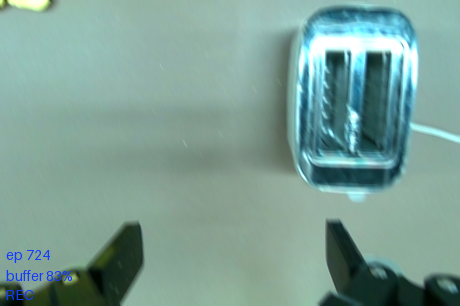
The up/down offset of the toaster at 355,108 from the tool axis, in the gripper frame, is 3.9 cm up.
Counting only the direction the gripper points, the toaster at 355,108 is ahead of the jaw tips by 24.9 cm.
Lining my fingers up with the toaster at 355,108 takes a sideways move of 14.5 cm right.
